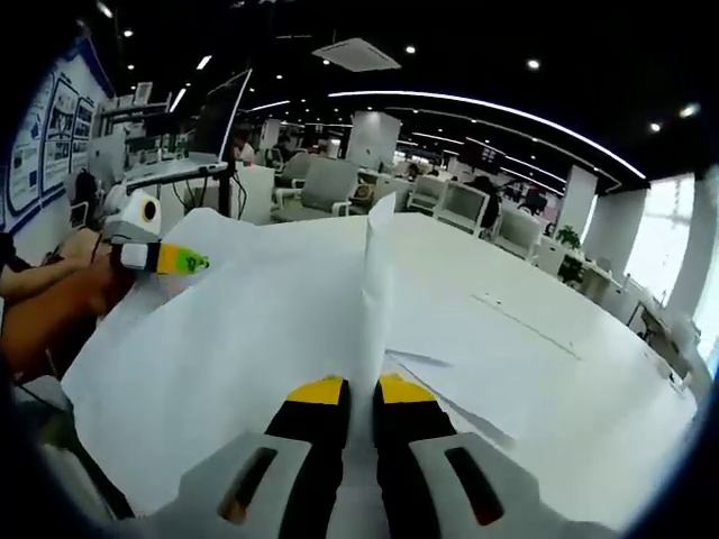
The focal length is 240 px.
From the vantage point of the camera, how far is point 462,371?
0.243 m

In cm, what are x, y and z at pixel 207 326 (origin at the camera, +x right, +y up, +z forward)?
(-17.2, -6.0, 22.1)

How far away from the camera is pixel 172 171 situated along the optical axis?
0.365 m

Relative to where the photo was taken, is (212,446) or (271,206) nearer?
(212,446)

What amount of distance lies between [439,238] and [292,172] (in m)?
2.469

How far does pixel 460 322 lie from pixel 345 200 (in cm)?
178.2

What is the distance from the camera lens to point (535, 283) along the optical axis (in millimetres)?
598

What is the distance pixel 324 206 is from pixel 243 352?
1929mm

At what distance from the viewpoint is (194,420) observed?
12.7 cm

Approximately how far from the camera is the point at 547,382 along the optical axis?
0.756ft

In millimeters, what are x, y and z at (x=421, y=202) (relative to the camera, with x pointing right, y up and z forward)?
(941, 1064, 3401)

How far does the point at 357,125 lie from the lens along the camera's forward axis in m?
5.196

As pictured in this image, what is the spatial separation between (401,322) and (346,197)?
1803mm

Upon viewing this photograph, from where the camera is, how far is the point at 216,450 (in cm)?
11.2

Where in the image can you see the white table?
(595,371)

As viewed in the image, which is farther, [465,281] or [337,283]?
[465,281]

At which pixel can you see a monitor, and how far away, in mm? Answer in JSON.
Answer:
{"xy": [219, 124], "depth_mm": 421}

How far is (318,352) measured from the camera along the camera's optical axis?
9.22 inches

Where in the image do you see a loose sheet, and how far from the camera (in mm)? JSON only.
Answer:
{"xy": [483, 393], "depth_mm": 213}

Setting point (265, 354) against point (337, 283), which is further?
point (337, 283)
